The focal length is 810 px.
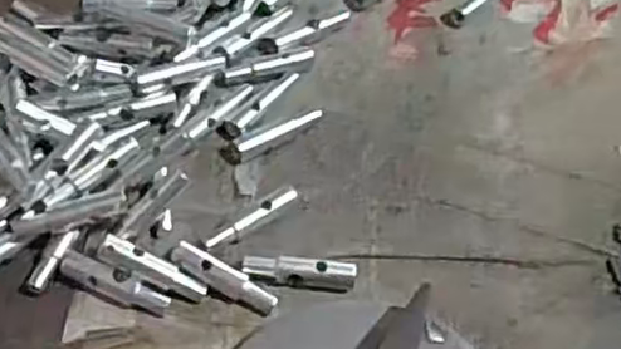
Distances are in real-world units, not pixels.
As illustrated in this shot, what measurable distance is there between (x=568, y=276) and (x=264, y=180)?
14.7 cm

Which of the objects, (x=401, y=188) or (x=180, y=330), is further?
(x=401, y=188)

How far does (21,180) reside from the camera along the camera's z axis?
354 millimetres

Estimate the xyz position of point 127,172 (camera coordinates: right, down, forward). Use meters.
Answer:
(-0.085, -0.001, 0.373)

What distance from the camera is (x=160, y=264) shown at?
35.9 centimetres

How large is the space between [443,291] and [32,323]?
0.595ft

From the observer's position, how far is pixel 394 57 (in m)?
0.46

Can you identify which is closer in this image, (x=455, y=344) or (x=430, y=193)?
(x=455, y=344)

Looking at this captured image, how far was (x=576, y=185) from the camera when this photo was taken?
43.0 cm

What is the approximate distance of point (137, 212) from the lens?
37.1 centimetres

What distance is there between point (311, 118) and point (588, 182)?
0.14 metres

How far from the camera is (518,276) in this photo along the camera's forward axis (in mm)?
390

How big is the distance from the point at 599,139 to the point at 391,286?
15.3cm

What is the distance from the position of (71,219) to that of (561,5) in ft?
1.05

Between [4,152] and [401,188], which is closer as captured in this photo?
[4,152]

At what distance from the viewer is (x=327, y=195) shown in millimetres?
403

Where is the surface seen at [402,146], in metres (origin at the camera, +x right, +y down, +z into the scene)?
(0.047, -0.015, 0.426)

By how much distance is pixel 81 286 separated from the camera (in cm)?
35.5

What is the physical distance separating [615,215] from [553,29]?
4.95 inches

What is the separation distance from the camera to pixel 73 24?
0.42 m

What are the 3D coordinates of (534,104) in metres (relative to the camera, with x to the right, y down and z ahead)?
(0.122, -0.039, 0.457)
